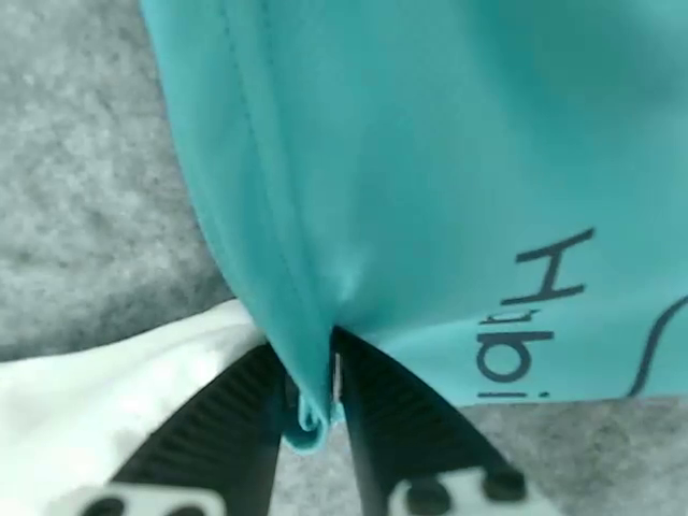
does the camera sit more than 20 cm from the point at (585, 22)
Answer:
No.
Find the distance between the point at (213, 428) and the camera. Roughly is fine.
Answer:
~9 cm.
Estimate depth: the point at (367, 72). Roughly is fine.
Answer:
~9 cm.
The point at (455, 52) and the point at (19, 214): distance? Roughly is fine.
Answer:
~9 cm.
Can you tell how far the point at (19, 214) is from the camera? Roughly is fine.
Answer:
~10 cm.
Need depth of the point at (281, 227) from the camera. Roughly is fine.
Answer:
~10 cm.
Find the distance between the point at (133, 243) and the point at (585, 22). Roughly is fine.
Answer:
~10 cm.
